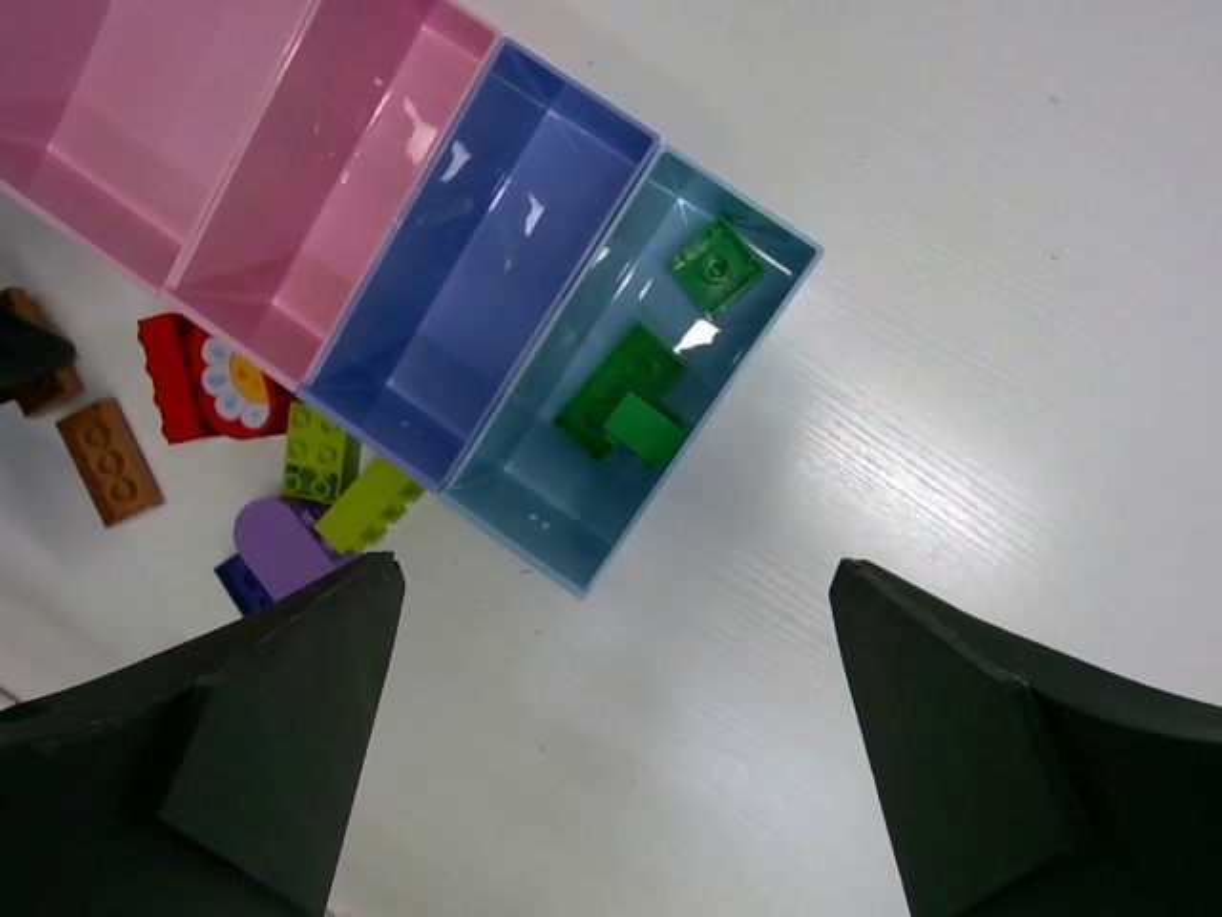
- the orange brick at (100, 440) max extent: 63 millimetres
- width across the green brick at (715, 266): 32 millimetres
